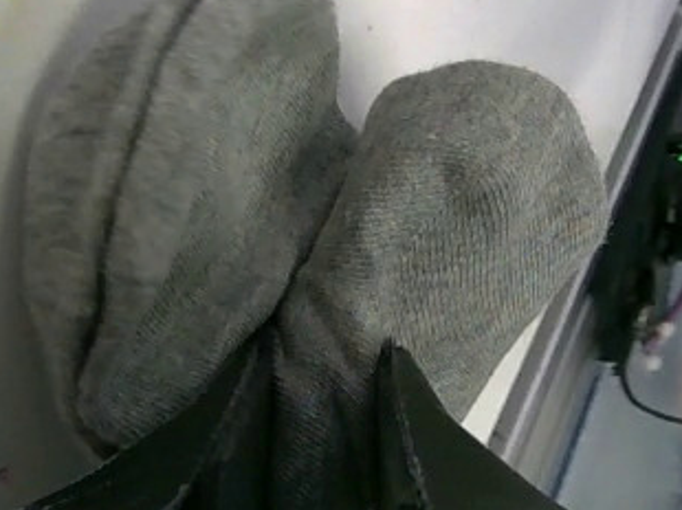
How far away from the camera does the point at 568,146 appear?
149mm

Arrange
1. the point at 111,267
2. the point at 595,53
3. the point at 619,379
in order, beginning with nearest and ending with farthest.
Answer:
the point at 111,267 → the point at 595,53 → the point at 619,379

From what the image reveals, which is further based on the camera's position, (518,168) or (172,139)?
(518,168)

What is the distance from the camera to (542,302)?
0.15m

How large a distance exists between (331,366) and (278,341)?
0.01 metres

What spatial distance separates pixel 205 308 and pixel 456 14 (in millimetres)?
136

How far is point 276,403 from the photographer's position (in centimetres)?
11.2

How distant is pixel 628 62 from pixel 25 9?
1.096ft

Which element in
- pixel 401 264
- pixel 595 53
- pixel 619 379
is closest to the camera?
pixel 401 264

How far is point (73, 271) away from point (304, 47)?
0.165 feet

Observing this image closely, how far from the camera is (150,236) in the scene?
0.11 meters

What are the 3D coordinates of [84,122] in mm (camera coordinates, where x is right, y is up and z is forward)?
(-33, 17, 112)

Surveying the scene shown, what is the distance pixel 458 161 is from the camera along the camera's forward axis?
0.14 m

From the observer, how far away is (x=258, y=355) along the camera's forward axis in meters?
0.13

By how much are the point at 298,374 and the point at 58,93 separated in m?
0.05

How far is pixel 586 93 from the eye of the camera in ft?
1.12

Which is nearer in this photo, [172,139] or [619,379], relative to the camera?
[172,139]

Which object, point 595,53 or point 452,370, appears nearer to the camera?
point 452,370

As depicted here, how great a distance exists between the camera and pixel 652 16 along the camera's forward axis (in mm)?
425

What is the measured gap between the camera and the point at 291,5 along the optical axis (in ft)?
0.42

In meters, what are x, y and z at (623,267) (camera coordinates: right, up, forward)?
(0.130, -0.006, 0.392)

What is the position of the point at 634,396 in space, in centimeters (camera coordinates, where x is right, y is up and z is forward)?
(16.8, -8.1, 48.7)

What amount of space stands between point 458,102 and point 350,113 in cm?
5.0
